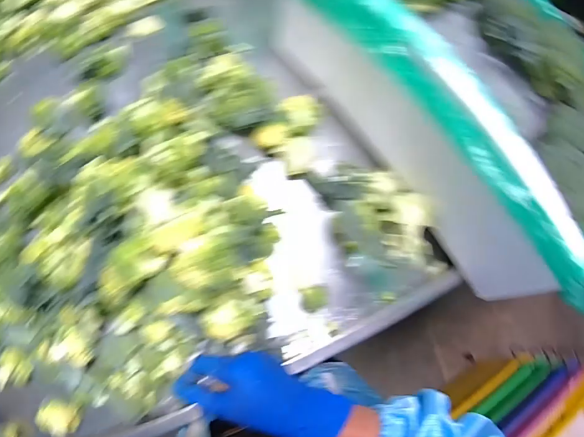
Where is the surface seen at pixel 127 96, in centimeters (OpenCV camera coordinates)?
(-25.2, -20.0, 54.3)

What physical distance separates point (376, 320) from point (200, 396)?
28.4 cm

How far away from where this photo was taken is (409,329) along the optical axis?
1.44m

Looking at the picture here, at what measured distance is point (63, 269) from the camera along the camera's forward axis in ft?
1.33

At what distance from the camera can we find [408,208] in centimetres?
53.9

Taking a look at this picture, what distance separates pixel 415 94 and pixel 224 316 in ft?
1.16

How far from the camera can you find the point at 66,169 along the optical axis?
17.49 inches

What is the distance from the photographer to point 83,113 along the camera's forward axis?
1.629 ft

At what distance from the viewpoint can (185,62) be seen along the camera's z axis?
55.6 cm

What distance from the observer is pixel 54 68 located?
1.739 ft

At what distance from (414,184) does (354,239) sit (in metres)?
0.13

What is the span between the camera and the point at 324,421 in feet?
1.00

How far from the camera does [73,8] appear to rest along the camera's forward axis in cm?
53.5

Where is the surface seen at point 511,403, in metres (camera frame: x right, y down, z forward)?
(0.680, 0.522, 0.911)

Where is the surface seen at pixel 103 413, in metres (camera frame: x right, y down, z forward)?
(-0.253, 0.266, 0.426)

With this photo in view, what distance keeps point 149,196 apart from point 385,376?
1.49 m
